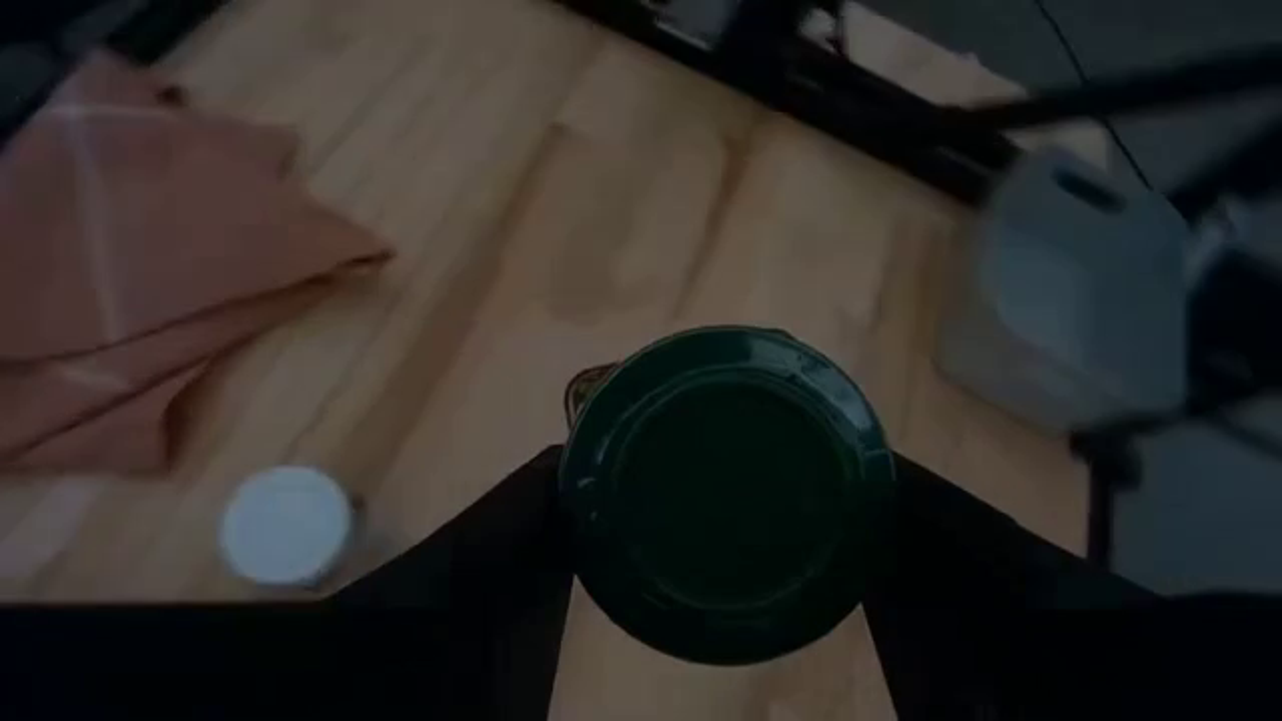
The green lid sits 0.084 metres from the camera.
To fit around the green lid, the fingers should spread 0.043 metres.
